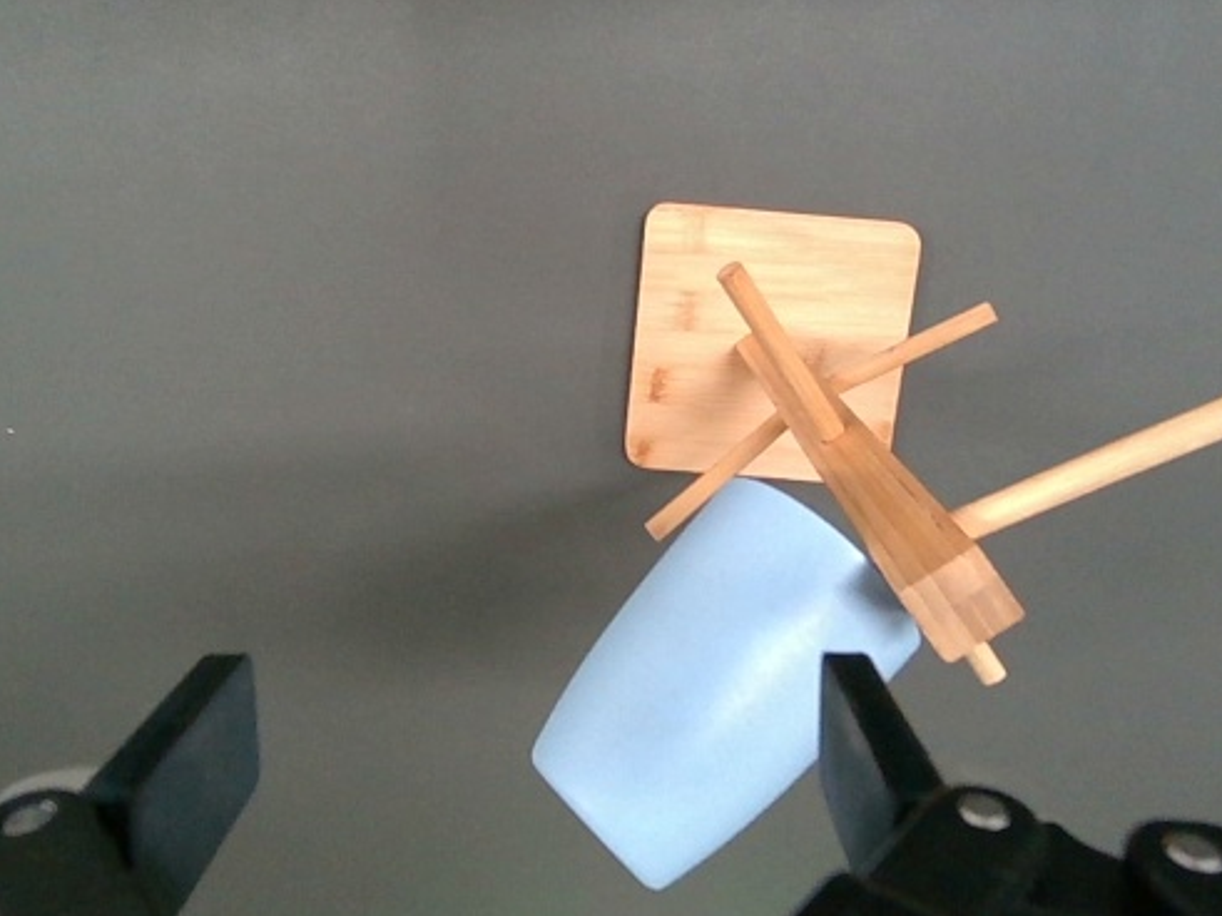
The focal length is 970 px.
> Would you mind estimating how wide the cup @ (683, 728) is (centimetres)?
approx. 6.9 centimetres
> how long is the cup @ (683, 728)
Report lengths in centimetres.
approx. 10.8 centimetres
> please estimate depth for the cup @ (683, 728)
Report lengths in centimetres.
approx. 26.6 centimetres
